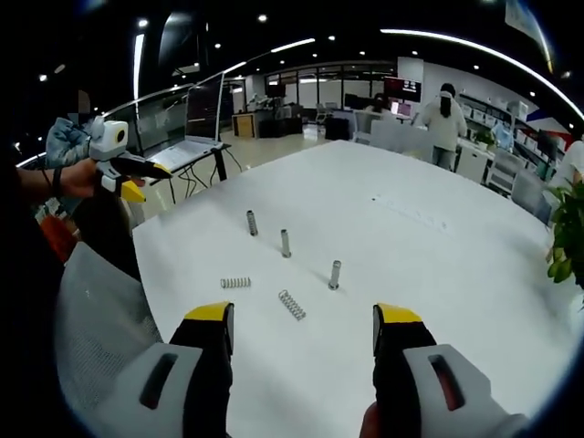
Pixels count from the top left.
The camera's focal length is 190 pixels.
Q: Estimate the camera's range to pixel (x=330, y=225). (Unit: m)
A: Approx. 0.427 meters.
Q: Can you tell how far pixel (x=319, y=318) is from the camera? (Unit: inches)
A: Approx. 10.0 inches.
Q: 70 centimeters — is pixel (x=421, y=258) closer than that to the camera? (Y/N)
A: Y.
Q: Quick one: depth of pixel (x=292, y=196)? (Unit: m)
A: Approx. 0.542 meters.
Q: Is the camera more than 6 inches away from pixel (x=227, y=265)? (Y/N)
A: Y.
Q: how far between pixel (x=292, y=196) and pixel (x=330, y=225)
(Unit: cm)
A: Approx. 16.7 centimeters.
